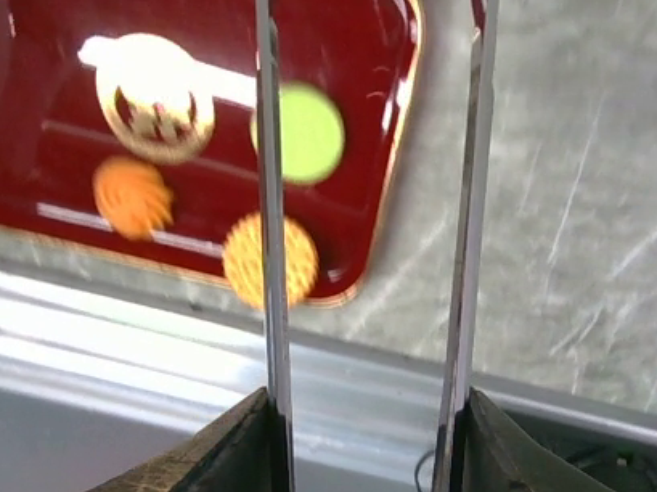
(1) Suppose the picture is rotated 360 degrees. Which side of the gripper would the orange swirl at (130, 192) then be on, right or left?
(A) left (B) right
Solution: (A)
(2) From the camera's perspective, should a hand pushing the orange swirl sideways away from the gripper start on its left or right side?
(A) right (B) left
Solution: (A)
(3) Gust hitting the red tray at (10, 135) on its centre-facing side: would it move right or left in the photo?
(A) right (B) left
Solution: (B)
